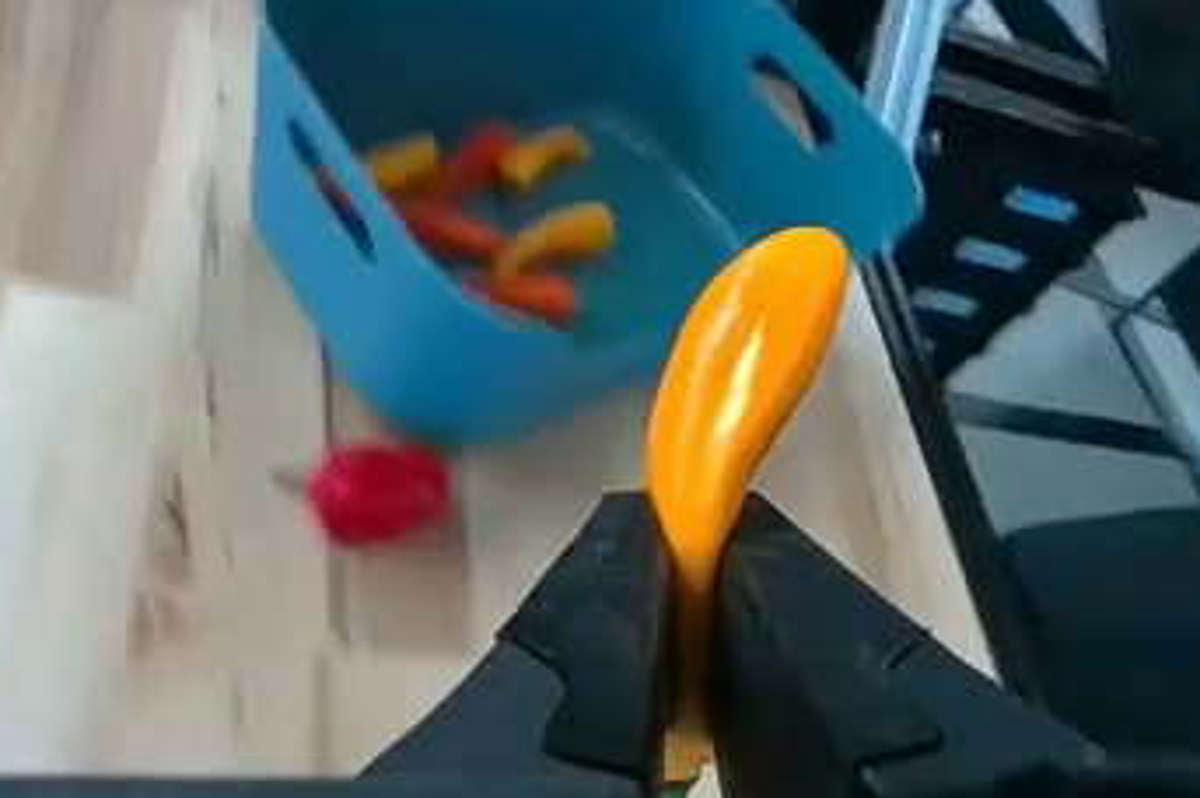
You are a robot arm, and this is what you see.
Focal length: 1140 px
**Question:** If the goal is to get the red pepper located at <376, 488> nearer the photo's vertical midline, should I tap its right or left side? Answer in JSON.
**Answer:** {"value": "left"}

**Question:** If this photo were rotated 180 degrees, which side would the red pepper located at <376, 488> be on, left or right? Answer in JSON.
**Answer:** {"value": "right"}

